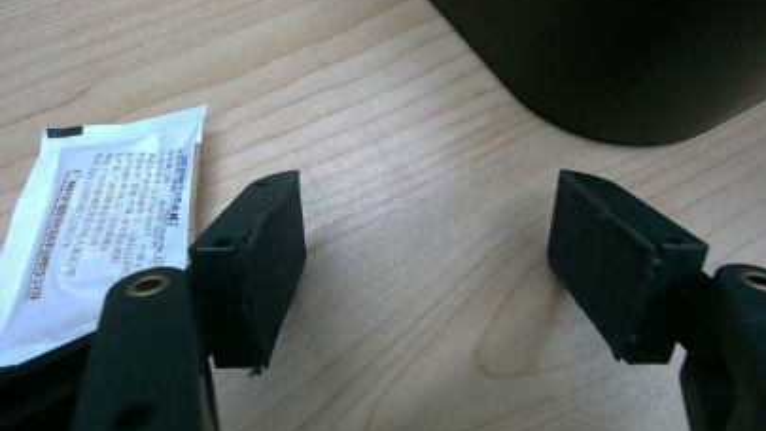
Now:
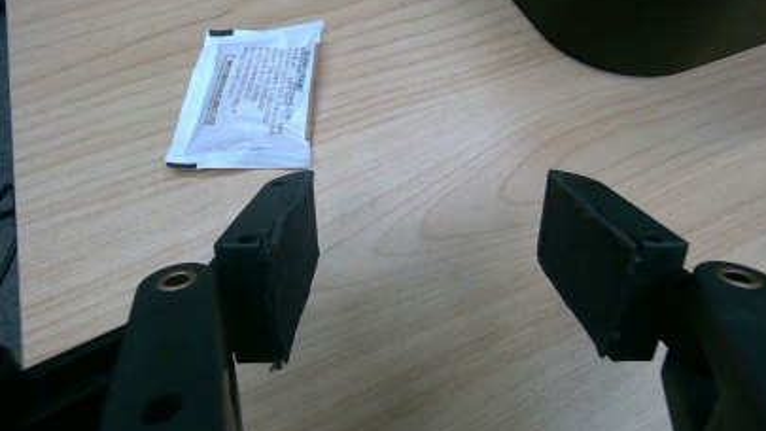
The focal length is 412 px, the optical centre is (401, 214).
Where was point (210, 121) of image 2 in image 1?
[35, 293]
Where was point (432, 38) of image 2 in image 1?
[365, 112]
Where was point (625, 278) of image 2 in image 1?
on the gripper
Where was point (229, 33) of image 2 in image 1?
[77, 131]
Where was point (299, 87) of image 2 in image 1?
[173, 218]
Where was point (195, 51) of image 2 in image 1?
[27, 164]
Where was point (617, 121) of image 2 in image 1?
hidden
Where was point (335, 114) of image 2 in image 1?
hidden
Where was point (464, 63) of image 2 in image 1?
[411, 147]
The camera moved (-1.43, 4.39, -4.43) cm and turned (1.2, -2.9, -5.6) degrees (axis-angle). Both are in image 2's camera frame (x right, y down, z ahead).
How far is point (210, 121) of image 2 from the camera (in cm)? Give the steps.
Same point in image 1: (35, 293)
Lens distortion: small
Without the rotation = (35, 293) rotated by (-1.2, 2.9, 5.6) degrees = (64, 265)
Disparity in x = 64 - 210 = -146 px
Pixels from centre = 64 - 401 = -337 px
Depth = (focal length * move right - pixels from centre * move ahead) / disparity = (412 * (-1.43) - (-337) * (-4.43)) / (-146) = (-589.16 - 1492.91) / (-146) = -2082.07 / (-146) = 14.3 cm
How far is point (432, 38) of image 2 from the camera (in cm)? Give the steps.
Same point in image 1: (365, 112)
Lens distortion: small
Without the rotation = (365, 112) rotated by (-1.2, 2.9, 5.6) degrees = (396, 119)
Disparity in y = 119 - 38 = 81 px
Pixels from centre = 119 - 214 = -95 px
Depth = (focal length * move down - pixels from centre * move ahead) / disparity = (412 * 4.39 - (-95) * (-4.43)) / 81 = (1808.68 - 420.85) / 81 = 1387.83 / 81 = 17.1 cm
